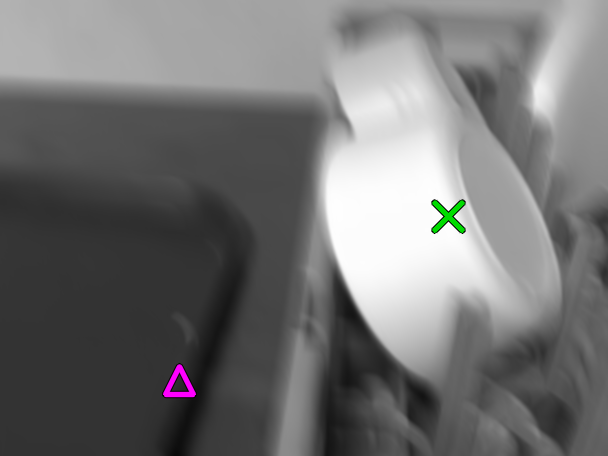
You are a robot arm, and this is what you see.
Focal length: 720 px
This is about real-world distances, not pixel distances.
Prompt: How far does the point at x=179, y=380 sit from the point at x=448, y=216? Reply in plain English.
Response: ~14.9 cm

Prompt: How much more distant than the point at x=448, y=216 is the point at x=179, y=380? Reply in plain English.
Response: About 7.2 cm further away.

